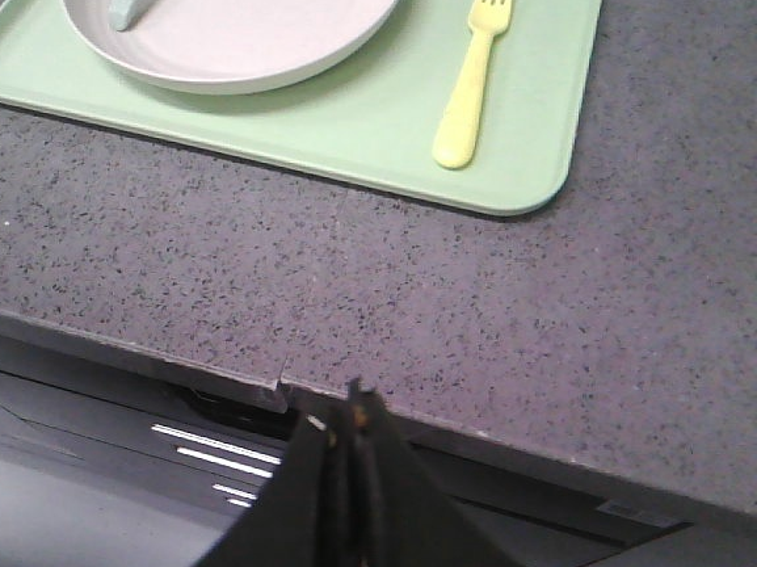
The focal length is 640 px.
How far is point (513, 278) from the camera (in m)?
0.33
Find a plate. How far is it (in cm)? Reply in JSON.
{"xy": [210, 30], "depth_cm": 42.1}
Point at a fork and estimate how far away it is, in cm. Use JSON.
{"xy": [490, 13], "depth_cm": 41.6}
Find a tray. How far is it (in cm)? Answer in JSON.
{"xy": [358, 122], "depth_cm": 37.9}
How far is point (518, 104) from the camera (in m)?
0.38
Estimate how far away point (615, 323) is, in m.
0.31
